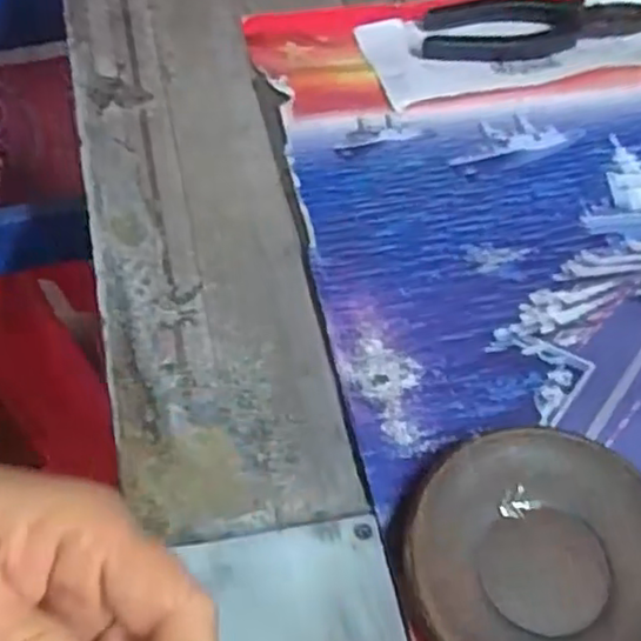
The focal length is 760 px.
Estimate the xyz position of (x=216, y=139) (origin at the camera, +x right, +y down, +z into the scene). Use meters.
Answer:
(-0.059, -0.102, 0.446)

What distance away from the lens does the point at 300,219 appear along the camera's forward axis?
404 mm

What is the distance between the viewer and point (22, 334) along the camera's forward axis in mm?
610

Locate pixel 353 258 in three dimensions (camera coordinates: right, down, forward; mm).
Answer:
(17, -31, 394)

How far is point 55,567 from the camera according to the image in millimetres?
199

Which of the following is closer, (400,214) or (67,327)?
(400,214)

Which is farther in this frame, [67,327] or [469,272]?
[67,327]

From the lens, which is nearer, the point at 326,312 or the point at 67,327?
the point at 326,312

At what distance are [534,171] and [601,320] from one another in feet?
0.343

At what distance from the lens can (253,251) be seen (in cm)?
39.5

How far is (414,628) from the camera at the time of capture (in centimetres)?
28.3

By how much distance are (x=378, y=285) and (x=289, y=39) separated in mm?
194

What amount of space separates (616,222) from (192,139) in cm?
24.2

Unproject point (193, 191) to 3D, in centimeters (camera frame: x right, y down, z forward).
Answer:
(-6.8, -6.9, 42.0)

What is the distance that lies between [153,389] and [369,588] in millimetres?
132

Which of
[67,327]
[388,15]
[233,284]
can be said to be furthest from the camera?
[67,327]

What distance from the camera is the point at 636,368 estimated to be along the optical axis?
364 millimetres

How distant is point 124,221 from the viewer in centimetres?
40.1

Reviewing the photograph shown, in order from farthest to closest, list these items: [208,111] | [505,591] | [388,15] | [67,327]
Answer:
[67,327]
[388,15]
[208,111]
[505,591]

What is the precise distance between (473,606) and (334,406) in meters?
0.105

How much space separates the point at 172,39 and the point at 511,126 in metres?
0.216

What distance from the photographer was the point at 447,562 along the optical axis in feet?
0.970

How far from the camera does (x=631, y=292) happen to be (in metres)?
0.391
